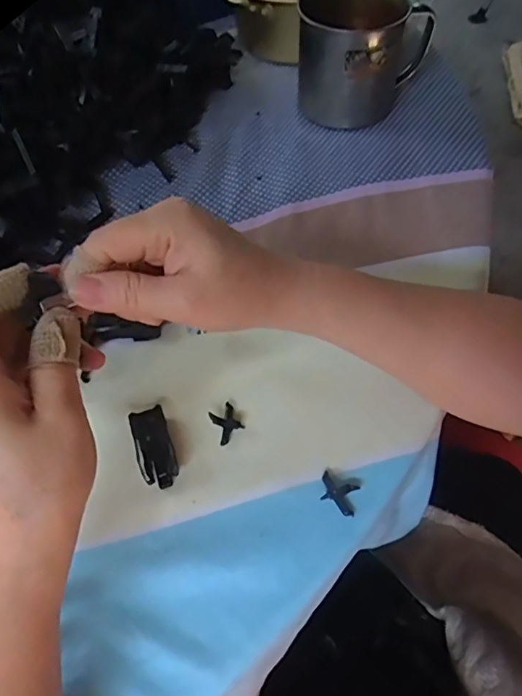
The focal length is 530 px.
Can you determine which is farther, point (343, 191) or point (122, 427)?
point (343, 191)

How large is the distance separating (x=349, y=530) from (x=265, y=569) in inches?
1.93

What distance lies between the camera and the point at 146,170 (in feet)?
1.564

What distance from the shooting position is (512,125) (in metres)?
1.960

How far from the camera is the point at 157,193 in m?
0.462

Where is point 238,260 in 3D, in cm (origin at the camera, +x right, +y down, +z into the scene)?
(-1.1, -4.1, 24.8)

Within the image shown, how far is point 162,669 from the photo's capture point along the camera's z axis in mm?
255

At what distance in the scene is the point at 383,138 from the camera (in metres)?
0.484

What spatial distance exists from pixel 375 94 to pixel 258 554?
1.335 feet

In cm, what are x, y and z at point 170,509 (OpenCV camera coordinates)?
(-5.1, 9.1, 30.0)

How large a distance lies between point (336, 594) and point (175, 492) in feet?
0.995

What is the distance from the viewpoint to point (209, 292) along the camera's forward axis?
24.5 centimetres

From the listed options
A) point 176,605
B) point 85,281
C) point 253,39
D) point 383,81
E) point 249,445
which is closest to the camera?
point 85,281

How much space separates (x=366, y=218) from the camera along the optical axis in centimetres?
41.3

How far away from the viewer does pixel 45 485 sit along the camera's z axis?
21.0 cm

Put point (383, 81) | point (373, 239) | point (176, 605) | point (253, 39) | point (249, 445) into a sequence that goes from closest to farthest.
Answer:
1. point (176, 605)
2. point (249, 445)
3. point (373, 239)
4. point (383, 81)
5. point (253, 39)

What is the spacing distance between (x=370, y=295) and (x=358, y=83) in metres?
0.274

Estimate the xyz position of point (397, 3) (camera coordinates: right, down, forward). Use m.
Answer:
(0.117, -0.295, 0.454)

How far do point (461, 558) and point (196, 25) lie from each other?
0.607m

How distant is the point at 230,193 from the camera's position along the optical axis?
1.496 feet

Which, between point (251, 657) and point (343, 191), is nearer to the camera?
point (251, 657)

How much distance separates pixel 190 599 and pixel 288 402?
120 millimetres

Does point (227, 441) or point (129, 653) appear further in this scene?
point (227, 441)
